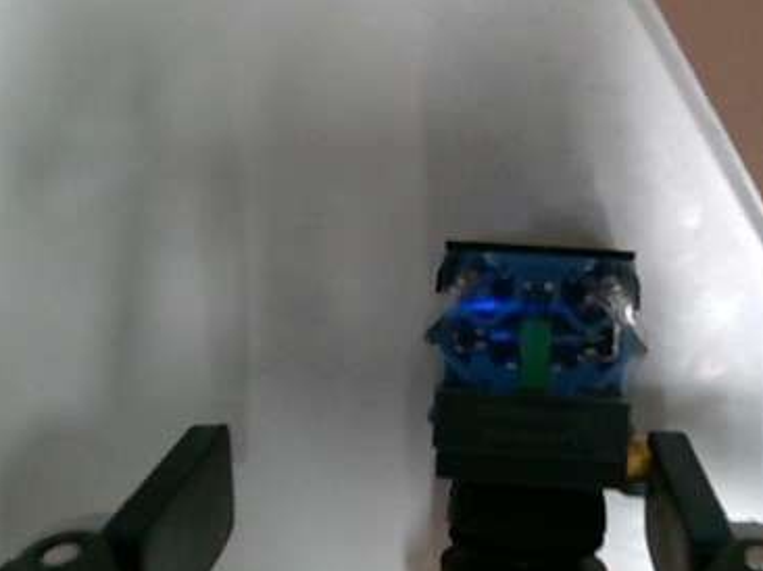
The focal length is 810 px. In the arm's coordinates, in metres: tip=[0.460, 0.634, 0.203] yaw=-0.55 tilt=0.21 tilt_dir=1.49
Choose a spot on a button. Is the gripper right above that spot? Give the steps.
Button: at (532, 426)
Going straight down, the gripper lands at: (446, 459)
Gap right in the picture ≈ 0.019 m
Gap up in the picture ≈ 0.013 m
Picture right, in the arm's axes = (cos(yaw), sin(yaw)) = (cos(-0.55), sin(-0.55)) = (0.853, -0.523)
Picture up, in the arm's axes = (-sin(yaw), cos(yaw)) = (0.523, 0.853)
Move = gap right * picture right + gap up * picture up = 0.019 * (0.853, -0.523) + 0.013 * (0.523, 0.853) = (0.023, 0.001) m
New position = tip + move = (0.460, 0.634) + (0.023, 0.001) = (0.483, 0.635) m
Length of the move = sqrt(0.023^2 + 0.001^2) = 0.023 m
Lined up (within 0.02 m)? 0.023 >= 0.02, so no
